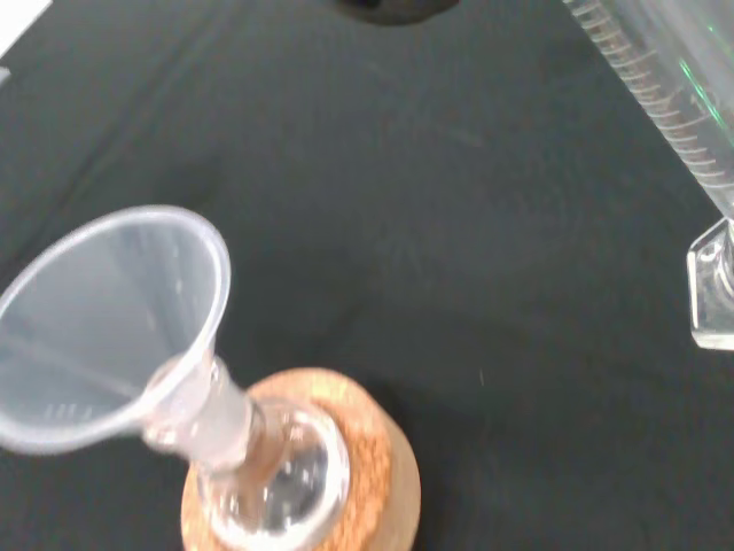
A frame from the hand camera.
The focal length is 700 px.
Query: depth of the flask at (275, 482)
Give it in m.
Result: 0.220 m
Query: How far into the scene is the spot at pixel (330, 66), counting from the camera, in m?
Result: 0.420 m
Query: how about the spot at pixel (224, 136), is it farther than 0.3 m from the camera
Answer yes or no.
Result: yes
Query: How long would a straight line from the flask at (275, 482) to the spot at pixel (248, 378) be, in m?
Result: 0.095 m
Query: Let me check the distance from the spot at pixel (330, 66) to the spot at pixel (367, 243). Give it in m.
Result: 0.146 m
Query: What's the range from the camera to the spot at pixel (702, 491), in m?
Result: 0.215 m
